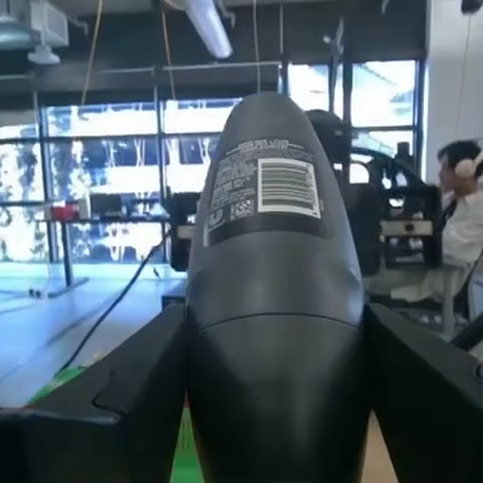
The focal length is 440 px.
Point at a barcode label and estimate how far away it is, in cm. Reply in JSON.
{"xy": [285, 175], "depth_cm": 11.3}
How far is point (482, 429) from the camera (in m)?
0.062
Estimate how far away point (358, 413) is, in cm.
9.0
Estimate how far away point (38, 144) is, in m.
4.814
